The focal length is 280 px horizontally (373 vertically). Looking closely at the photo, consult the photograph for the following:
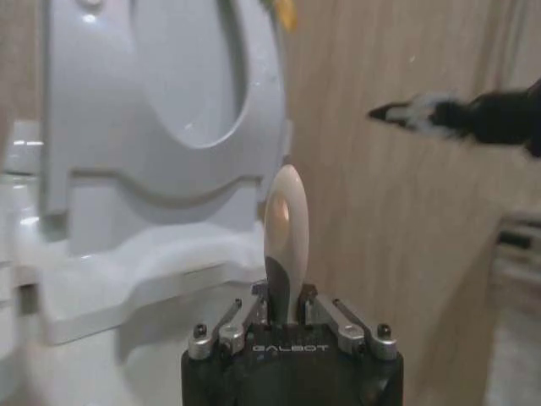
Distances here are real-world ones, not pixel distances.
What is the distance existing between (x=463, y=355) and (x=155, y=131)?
28.54 inches

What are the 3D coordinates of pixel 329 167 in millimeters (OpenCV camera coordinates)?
(165, -87, 819)

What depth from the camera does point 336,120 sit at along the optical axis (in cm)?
79.9

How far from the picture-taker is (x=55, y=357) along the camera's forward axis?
30.3cm

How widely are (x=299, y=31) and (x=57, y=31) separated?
72.3 centimetres

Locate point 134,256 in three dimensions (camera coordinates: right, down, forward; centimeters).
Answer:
(-20.4, 5.5, 40.4)

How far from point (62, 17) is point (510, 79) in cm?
76.9

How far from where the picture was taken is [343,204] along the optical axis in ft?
2.596

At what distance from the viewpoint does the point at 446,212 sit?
631 mm

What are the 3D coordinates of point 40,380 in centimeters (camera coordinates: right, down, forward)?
(-23.8, 13.2, 28.0)

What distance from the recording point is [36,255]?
336 mm

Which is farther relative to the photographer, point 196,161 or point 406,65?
point 406,65

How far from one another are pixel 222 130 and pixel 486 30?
584mm

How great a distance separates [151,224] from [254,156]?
0.658 feet

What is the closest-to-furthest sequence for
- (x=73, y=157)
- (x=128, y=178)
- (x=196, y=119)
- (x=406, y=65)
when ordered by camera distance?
(x=73, y=157) < (x=128, y=178) < (x=196, y=119) < (x=406, y=65)

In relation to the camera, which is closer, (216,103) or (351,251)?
(216,103)

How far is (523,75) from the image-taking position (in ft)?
1.825

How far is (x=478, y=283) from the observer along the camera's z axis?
0.597 m

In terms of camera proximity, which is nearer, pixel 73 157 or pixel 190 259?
pixel 73 157

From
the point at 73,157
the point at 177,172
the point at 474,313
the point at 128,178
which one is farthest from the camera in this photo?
the point at 474,313

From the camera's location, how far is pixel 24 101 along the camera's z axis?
21.95 inches

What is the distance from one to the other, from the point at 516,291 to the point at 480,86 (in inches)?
12.86

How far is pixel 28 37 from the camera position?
55.1cm
